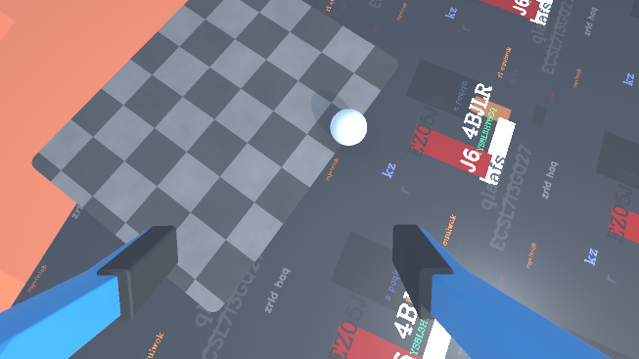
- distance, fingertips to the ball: 11.8 inches
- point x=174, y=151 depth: 17.4 inches
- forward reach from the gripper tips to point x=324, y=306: 10.0 inches
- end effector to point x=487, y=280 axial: 10.6 inches
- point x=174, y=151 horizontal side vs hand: left
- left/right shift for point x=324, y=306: 0.8 inches right
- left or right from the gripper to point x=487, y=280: right
